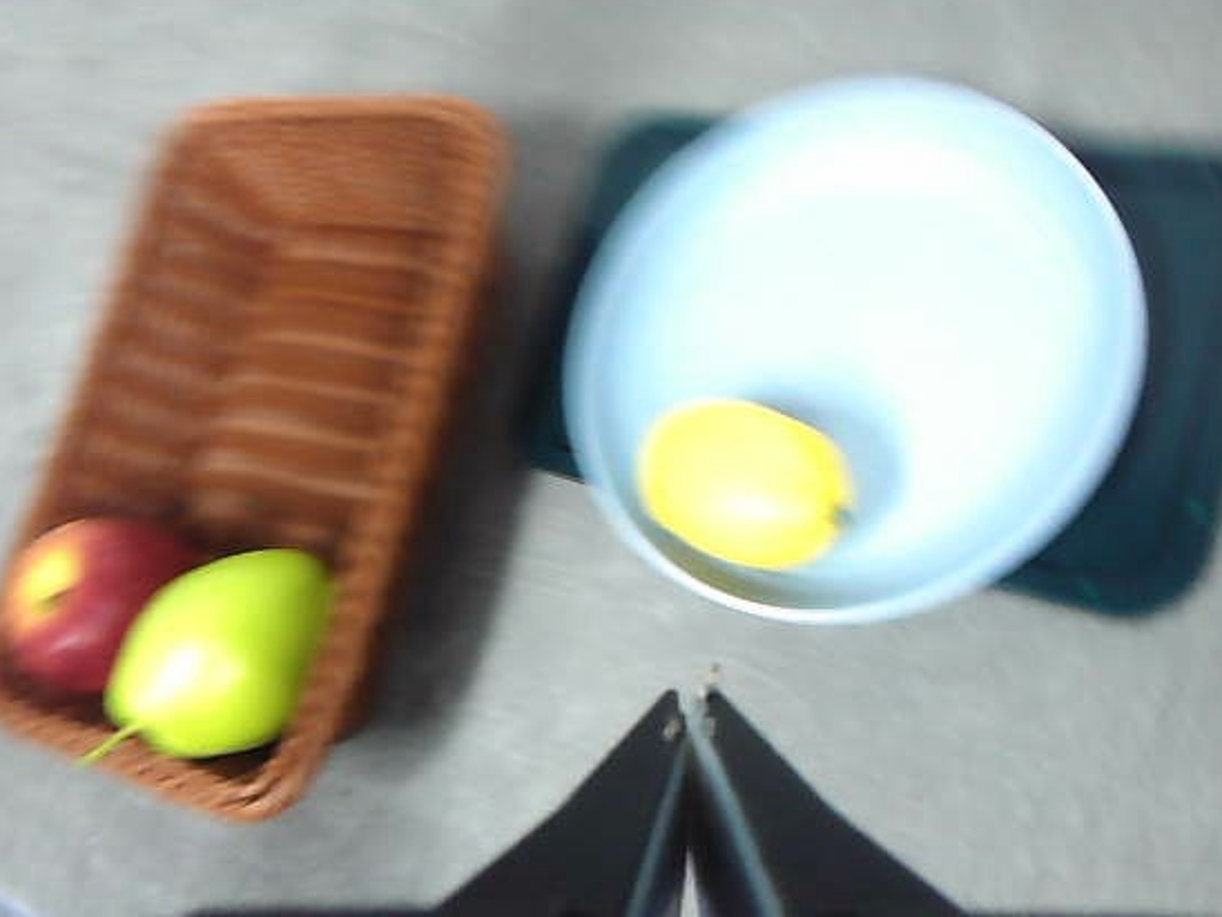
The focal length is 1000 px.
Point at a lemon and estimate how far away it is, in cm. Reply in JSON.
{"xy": [748, 485], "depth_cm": 31.9}
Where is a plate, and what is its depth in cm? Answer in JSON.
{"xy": [942, 259], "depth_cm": 36.7}
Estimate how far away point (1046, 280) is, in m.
0.345
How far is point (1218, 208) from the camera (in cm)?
34.1
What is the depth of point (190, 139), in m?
0.456
